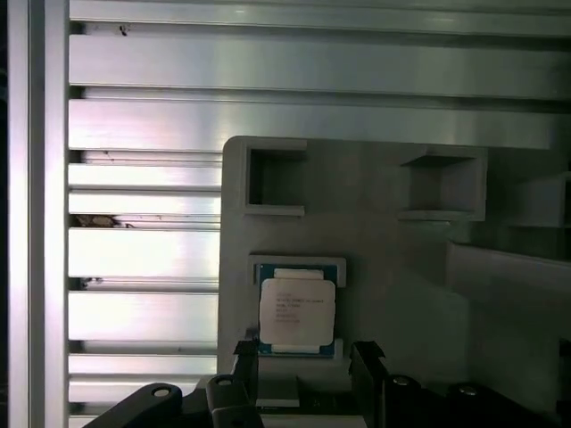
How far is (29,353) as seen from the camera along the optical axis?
21.9cm

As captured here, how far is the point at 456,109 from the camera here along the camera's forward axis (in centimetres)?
22.5

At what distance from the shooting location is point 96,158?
0.723ft

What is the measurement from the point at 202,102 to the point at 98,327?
15.6cm

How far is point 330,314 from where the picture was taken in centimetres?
20.4

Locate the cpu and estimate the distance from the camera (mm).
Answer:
[296,310], 202 mm

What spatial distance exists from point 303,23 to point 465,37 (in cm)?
10.4

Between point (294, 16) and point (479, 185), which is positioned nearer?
point (479, 185)

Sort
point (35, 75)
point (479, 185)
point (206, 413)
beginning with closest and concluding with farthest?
point (206, 413) < point (479, 185) < point (35, 75)

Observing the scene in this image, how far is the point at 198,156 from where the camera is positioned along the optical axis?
22.0 centimetres

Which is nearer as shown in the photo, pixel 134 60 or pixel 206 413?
pixel 206 413

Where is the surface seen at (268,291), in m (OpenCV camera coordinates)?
(-0.010, 0.042, 0.202)

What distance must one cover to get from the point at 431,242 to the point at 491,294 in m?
0.049

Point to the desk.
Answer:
(144,254)

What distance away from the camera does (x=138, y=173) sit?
21.9 cm

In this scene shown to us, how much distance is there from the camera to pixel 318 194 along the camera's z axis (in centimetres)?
21.6

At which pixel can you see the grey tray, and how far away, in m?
[393, 268], 0.219 m

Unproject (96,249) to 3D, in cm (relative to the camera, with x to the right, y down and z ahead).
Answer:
(-11.8, 1.9, 22.0)

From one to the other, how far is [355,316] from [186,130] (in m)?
0.156

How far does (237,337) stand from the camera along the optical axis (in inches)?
8.49
